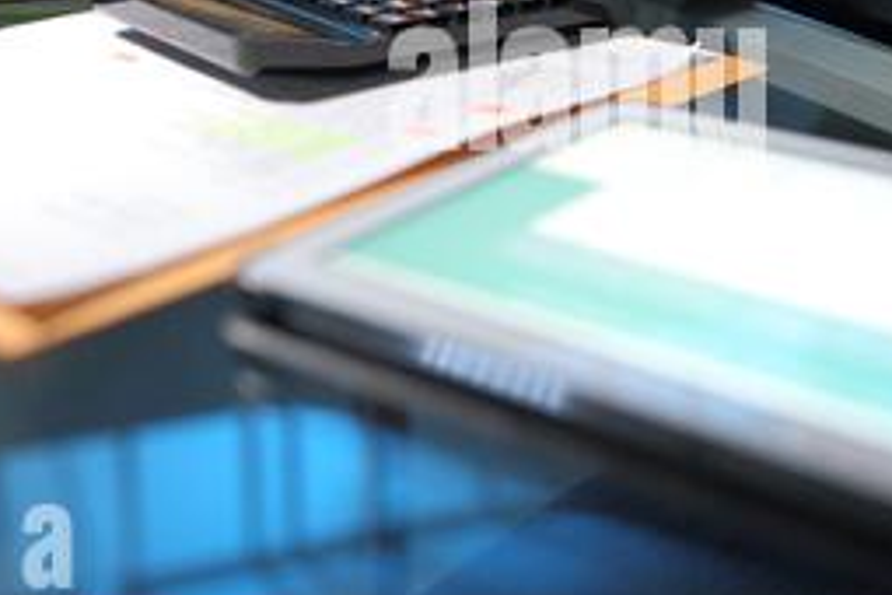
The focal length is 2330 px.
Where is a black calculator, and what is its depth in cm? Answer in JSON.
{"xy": [341, 15], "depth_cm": 79.9}
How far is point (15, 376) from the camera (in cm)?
61.1
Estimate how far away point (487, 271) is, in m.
0.617
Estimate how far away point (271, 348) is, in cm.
62.2
